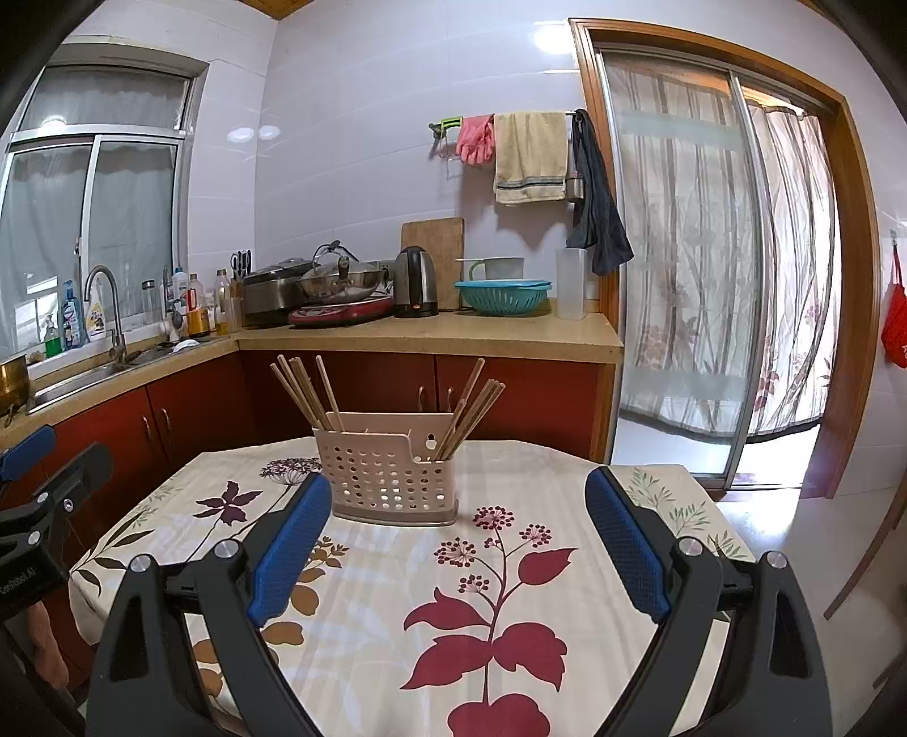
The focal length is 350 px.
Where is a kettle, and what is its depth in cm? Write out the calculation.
Position in the image: (414, 270)
Endpoints: (394, 282), (435, 281)
Apparent span = sqrt((435 - 394)**2 + (282 - 281)**2) = 41 px
Real span ~ 13.3 cm
Depth = focal length * real span / apparent span = 350 * 13.3 / 41 = 113.5 cm
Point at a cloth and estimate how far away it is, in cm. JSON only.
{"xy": [530, 165], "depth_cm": 98.4}
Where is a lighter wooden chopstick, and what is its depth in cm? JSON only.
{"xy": [448, 433], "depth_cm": 42.5}
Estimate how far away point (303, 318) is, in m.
1.007
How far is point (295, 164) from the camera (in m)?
1.350
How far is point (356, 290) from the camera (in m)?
1.069
